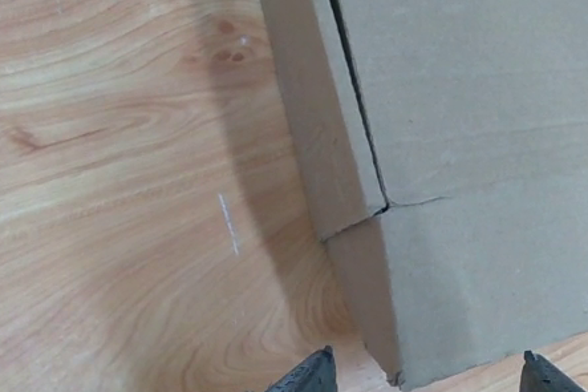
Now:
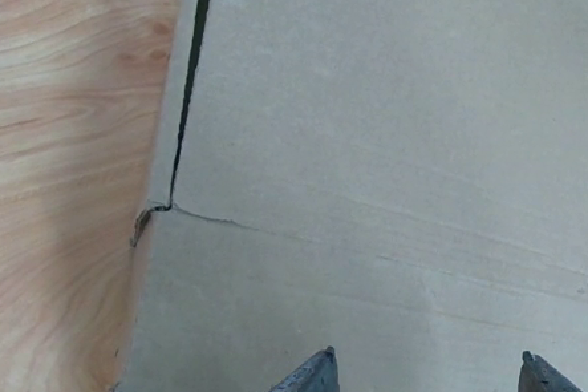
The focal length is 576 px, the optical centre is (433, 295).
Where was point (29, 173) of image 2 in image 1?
[94, 187]
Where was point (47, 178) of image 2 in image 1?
[111, 192]
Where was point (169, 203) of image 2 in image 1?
moved
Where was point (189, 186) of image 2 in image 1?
moved
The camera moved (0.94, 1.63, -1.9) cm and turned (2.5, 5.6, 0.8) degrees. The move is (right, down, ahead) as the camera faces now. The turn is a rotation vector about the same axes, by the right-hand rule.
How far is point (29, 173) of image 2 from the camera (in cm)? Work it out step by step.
Match in image 1: (94, 187)
Lens distortion: too large to triangulate
Depth ≈ 19.7 cm
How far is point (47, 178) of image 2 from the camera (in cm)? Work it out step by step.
Match in image 1: (111, 192)
Lens distortion: too large to triangulate
Depth ≈ 19.9 cm
